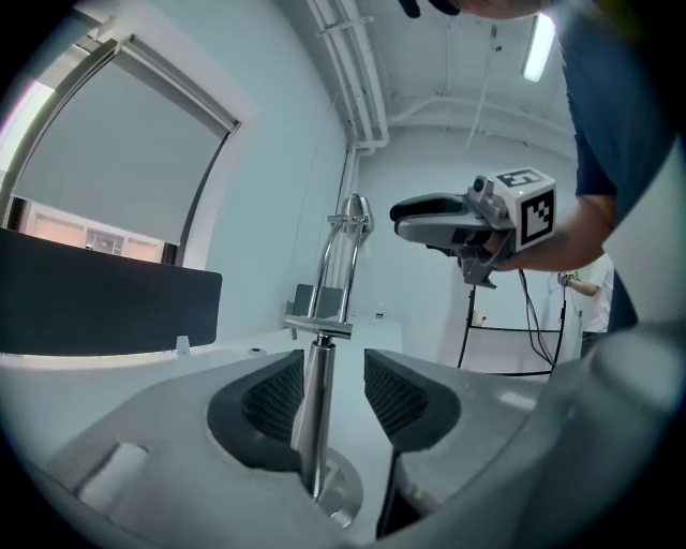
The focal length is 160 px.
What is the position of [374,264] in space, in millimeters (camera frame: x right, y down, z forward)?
(344, -91, 1690)

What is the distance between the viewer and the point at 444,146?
5.244 feet

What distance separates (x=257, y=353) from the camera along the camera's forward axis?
0.493m

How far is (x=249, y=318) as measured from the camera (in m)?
0.672

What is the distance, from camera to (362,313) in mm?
1668

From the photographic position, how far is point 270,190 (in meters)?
0.718

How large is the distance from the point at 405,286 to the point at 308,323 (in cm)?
160.8

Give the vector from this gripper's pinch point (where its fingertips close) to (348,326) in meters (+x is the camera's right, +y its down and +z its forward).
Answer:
(-0.002, -0.009, 0.021)

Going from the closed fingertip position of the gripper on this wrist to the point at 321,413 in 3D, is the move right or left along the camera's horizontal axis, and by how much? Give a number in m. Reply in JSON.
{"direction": "left", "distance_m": 0.027}

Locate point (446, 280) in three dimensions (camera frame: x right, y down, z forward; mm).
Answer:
(1063, 77, 1483)

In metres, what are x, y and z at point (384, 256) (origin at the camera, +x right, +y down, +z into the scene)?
(0.445, -0.170, 1.672)

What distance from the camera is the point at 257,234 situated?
2.244 feet

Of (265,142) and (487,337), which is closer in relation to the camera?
(265,142)

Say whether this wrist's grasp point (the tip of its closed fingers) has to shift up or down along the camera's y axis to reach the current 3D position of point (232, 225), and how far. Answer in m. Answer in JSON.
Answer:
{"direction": "up", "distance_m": 0.239}

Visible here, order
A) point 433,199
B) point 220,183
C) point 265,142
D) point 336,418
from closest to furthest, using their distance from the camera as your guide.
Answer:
point 433,199 < point 336,418 < point 220,183 < point 265,142

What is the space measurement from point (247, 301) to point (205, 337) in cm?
27.2

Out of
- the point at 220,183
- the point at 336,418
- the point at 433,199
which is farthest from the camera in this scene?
the point at 220,183

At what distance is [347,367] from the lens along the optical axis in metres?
0.498

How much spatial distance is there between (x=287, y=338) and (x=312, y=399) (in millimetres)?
661

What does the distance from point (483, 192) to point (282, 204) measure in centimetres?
88.0

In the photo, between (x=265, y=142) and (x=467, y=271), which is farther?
(x=265, y=142)

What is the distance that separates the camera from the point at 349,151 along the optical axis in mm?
1581

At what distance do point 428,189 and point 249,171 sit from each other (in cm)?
181.0

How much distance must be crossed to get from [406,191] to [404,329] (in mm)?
1531

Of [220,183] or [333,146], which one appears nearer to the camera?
[220,183]

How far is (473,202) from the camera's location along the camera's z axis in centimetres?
16.3

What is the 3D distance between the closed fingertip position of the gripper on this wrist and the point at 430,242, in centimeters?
14.6
